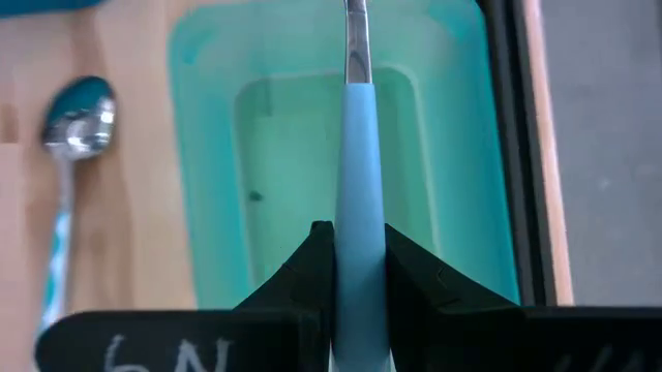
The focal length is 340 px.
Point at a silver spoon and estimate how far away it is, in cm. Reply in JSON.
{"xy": [77, 134], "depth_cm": 18.6}
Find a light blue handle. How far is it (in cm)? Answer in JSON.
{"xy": [362, 335], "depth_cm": 7.7}
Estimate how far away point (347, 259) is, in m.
0.081
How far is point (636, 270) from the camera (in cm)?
106.7
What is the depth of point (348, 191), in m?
0.085
